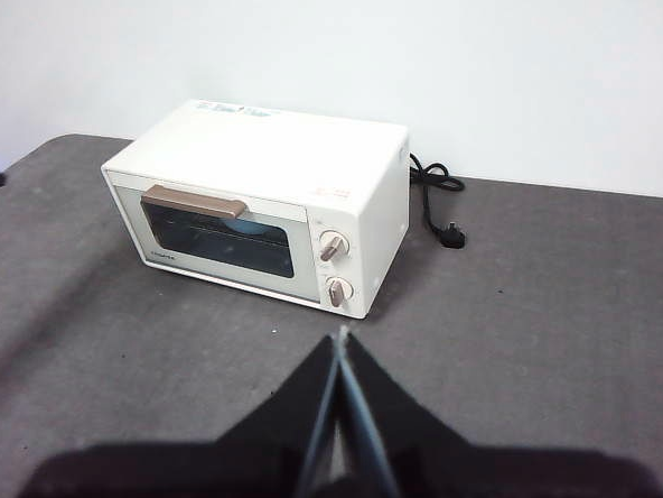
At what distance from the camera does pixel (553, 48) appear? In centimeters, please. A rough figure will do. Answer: 75
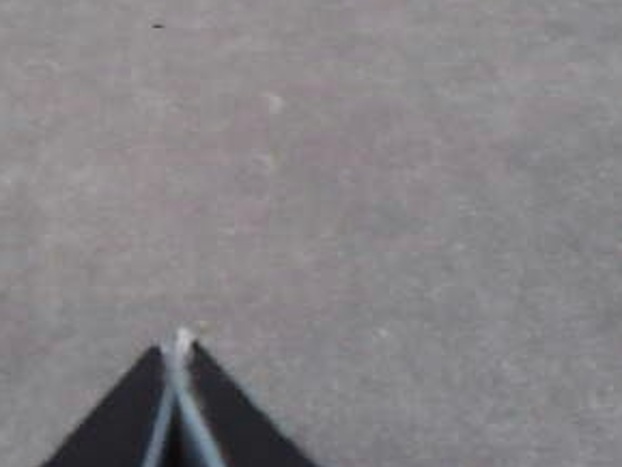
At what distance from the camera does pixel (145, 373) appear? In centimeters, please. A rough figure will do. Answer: 12
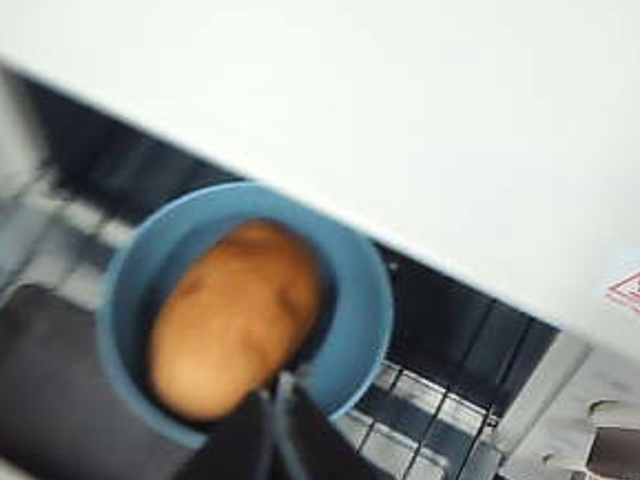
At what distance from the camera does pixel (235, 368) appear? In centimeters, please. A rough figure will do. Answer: 40
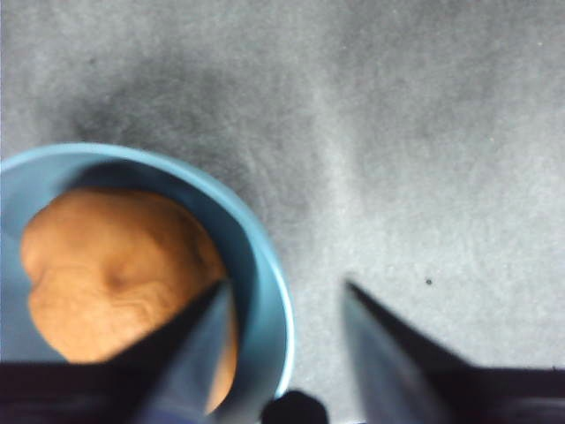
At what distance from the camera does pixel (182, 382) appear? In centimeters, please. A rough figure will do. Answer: 9
